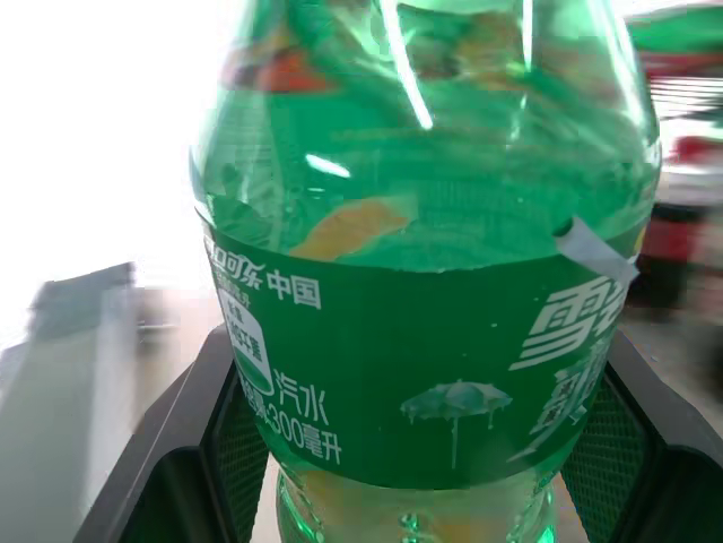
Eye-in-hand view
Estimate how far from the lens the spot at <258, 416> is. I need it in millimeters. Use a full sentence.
The spot at <258, 416> lies at roughly 65 mm from the camera.
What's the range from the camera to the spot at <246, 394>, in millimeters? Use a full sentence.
The picture puts the spot at <246, 394> at a depth of 66 mm.
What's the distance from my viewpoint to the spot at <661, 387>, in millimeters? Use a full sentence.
Relative to the camera, the spot at <661, 387> sits at a depth of 65 mm.
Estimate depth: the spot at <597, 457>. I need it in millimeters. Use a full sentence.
The spot at <597, 457> sits 71 mm from the camera.
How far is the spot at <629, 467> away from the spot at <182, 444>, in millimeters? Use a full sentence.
Measured in 3D, the distance from the spot at <629, 467> to the spot at <182, 444> is 64 mm.
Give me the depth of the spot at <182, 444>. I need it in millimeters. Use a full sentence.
From the lens, the spot at <182, 444> is about 60 mm away.
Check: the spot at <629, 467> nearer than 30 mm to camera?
no
